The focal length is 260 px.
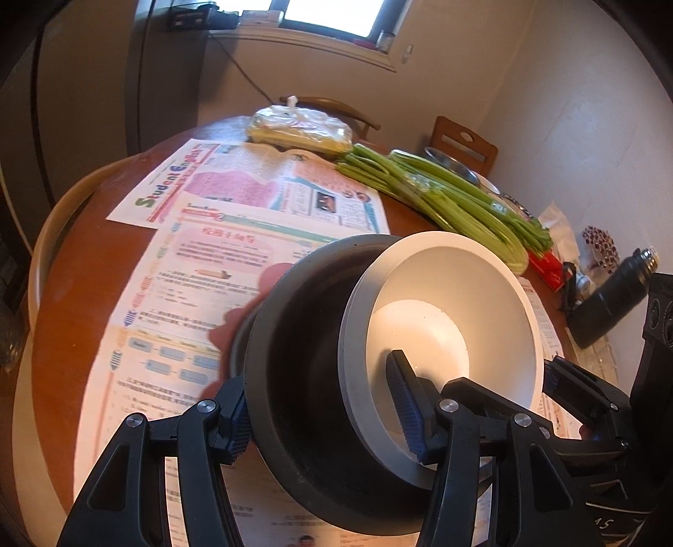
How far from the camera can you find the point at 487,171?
1.12m

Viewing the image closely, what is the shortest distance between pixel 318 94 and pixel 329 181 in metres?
0.98

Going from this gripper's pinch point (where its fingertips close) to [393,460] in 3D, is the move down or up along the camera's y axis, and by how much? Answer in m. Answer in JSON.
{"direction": "down", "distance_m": 0.023}

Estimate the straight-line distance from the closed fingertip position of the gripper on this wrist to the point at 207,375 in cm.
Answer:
10.8

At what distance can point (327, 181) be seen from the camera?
1.331 ft

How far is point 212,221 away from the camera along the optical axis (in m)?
0.27

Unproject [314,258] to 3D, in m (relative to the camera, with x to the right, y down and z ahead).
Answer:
(-0.008, -0.013, 0.113)

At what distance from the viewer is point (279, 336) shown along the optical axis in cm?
9.7

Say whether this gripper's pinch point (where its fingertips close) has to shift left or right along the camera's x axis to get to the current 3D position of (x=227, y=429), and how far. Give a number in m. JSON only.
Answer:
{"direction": "left", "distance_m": 0.033}

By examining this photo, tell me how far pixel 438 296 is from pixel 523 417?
82 mm

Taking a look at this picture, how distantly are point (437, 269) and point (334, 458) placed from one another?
0.10m

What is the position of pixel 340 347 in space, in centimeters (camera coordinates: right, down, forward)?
(0.3, 2.0, 8.6)

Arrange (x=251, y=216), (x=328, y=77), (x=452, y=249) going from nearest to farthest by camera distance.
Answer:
(x=452, y=249)
(x=251, y=216)
(x=328, y=77)

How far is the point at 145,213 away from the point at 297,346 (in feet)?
0.93

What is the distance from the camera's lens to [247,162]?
1.212ft

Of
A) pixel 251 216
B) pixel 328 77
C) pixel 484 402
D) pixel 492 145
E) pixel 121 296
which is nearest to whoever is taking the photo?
pixel 484 402

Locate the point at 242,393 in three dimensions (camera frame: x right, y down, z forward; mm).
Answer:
(-33, 39, 86)

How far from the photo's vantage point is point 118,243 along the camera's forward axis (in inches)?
8.35

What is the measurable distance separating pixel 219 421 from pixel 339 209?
0.34 metres

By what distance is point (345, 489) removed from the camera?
0.07 meters

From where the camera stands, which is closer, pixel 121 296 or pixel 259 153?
pixel 121 296

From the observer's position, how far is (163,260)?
220 millimetres

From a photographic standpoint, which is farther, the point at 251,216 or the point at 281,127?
the point at 281,127

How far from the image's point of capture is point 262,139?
40.7cm

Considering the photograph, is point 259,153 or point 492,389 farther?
point 259,153

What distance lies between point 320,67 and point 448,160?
2.782 ft

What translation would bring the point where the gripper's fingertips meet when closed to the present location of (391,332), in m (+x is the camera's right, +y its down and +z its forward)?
(0.031, -0.012, 0.000)
